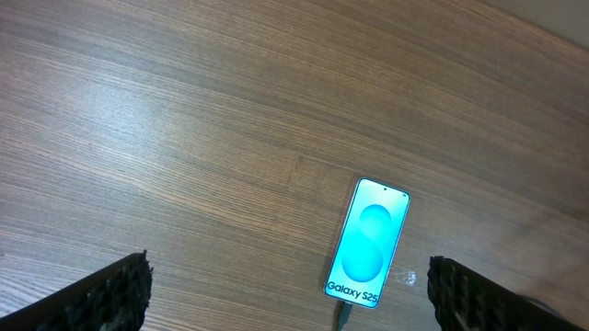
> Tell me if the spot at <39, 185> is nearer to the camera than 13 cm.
No
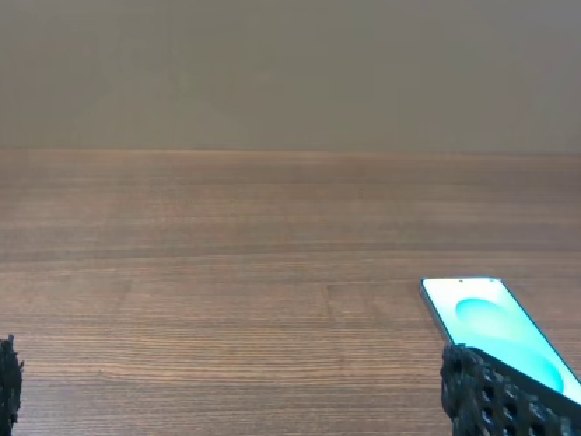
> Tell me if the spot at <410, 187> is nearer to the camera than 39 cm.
No
